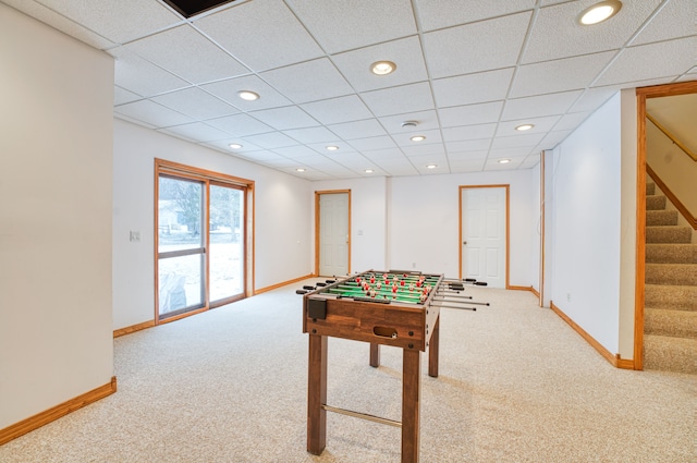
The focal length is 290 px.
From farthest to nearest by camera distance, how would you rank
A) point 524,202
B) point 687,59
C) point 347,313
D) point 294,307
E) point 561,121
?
point 524,202 → point 294,307 → point 561,121 → point 687,59 → point 347,313

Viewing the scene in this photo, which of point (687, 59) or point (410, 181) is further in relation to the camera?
point (410, 181)

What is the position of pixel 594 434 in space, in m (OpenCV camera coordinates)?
(1.51, 1.25, 1.81)

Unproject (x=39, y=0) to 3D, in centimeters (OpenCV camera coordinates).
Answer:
(-171, -128, 163)

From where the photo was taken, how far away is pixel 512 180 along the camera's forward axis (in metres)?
6.01

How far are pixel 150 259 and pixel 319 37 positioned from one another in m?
3.36

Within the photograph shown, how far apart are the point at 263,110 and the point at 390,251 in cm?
461

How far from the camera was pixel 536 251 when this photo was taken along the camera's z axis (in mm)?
5559

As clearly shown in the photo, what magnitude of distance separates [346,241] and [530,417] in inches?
212

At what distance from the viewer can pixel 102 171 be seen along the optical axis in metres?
2.18

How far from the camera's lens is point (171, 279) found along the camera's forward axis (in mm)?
4102

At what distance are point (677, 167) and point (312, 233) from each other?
640 centimetres

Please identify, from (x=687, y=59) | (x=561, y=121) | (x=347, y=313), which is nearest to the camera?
(x=347, y=313)

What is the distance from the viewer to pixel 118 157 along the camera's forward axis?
3.36m

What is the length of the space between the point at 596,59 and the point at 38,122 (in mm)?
3769

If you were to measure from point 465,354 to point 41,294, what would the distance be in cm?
344

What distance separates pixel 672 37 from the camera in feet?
6.10

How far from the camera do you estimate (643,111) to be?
2561mm

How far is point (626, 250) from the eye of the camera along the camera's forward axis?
2.61m

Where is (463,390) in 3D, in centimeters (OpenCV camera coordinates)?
(91, 126, 232)

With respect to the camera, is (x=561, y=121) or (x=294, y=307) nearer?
(x=561, y=121)

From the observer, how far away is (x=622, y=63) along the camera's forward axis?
2164 mm

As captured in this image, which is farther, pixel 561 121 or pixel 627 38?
pixel 561 121
